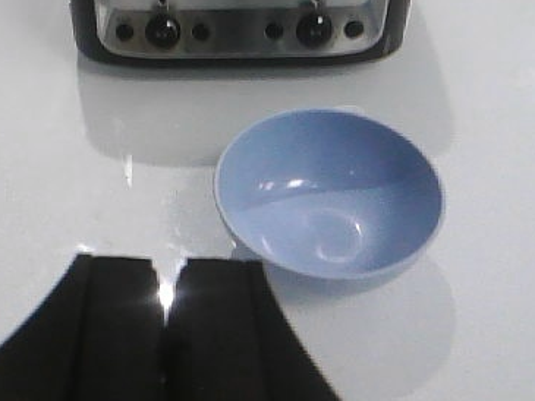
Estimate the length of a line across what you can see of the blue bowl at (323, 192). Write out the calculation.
Actual size ≈ 13.2 cm
Edges: (216, 194), (441, 194)
Size in the image = 441 - 216 = 225 px
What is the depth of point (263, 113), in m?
0.554
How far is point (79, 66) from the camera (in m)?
0.604
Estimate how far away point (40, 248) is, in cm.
47.6
